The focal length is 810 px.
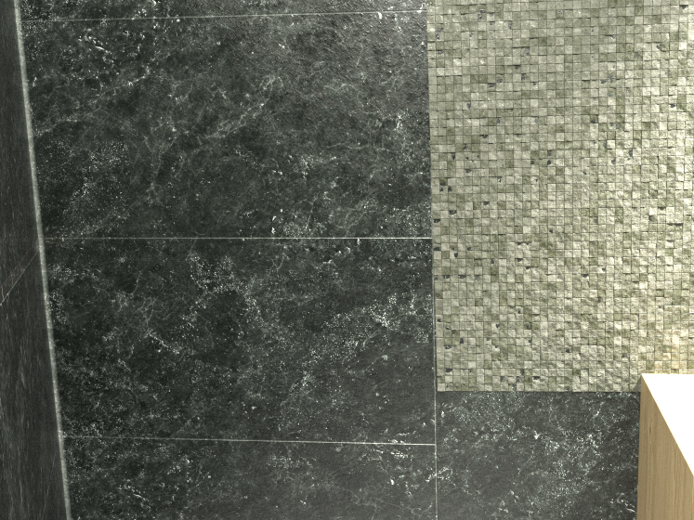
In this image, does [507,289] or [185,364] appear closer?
[507,289]

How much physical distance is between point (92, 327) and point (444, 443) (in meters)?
0.99

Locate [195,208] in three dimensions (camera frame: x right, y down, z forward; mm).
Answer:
(-384, -132, 2150)

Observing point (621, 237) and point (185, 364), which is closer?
point (621, 237)

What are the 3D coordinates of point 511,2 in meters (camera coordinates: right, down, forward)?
(0.39, -0.61, 1.91)

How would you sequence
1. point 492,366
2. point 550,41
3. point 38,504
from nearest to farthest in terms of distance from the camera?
point 38,504, point 550,41, point 492,366

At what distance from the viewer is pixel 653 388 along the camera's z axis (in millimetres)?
1857

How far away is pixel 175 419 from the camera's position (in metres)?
2.26

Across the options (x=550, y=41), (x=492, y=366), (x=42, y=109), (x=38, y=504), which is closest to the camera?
(x=38, y=504)

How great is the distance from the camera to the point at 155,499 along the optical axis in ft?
7.57

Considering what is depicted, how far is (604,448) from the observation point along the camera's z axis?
2028 mm

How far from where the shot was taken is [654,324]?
195 cm

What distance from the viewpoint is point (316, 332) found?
214 centimetres

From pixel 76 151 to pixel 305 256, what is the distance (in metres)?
0.65

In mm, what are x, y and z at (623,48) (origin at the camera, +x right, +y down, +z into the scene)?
(654, -500, 1868)

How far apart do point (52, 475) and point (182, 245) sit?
65cm

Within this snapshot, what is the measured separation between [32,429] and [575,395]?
4.14ft

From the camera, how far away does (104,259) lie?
7.29 ft

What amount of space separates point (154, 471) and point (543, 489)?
1.06 meters

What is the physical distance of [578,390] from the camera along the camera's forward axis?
201cm

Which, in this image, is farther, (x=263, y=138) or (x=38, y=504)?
(x=263, y=138)

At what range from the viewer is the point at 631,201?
6.30 feet

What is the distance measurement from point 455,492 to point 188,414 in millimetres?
750
